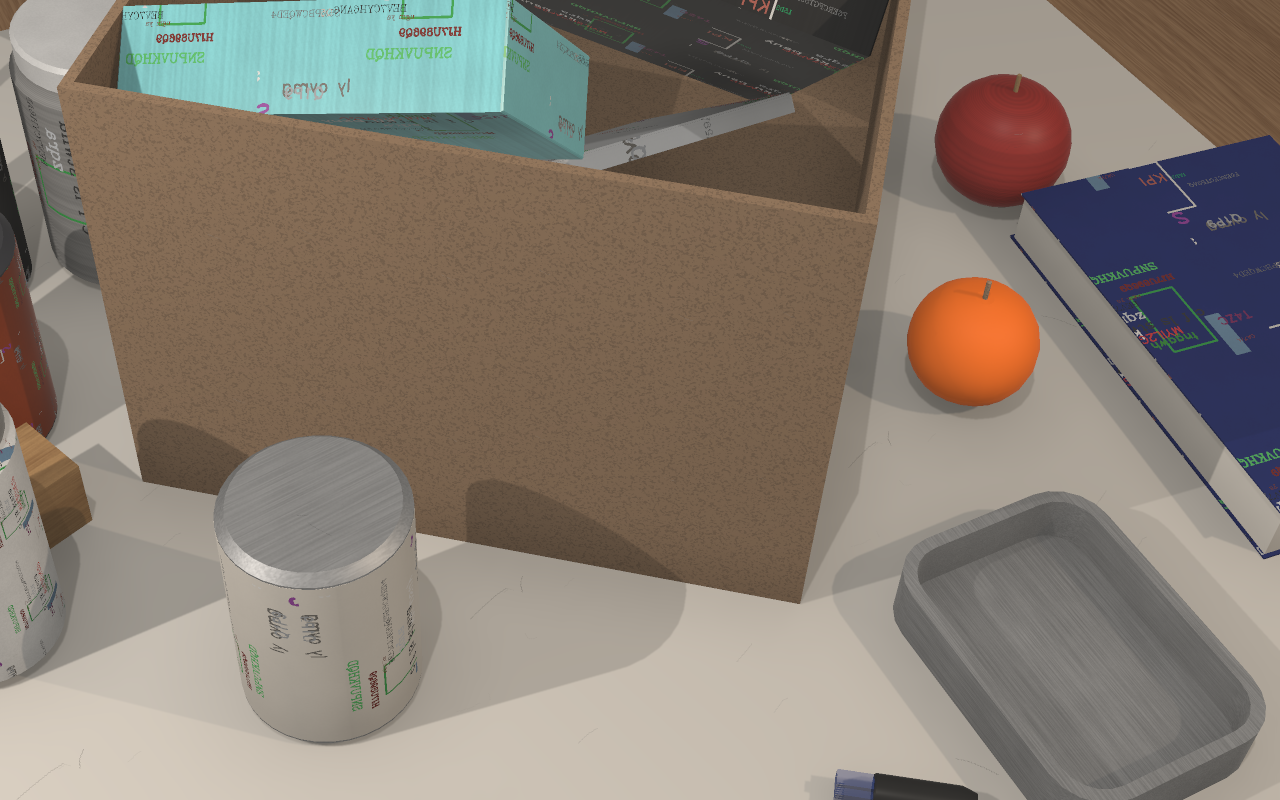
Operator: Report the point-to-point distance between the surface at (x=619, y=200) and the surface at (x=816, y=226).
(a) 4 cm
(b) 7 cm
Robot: b
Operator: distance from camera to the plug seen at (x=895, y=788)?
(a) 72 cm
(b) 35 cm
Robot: a
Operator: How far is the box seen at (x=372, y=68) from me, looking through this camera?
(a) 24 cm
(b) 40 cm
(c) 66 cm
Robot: c
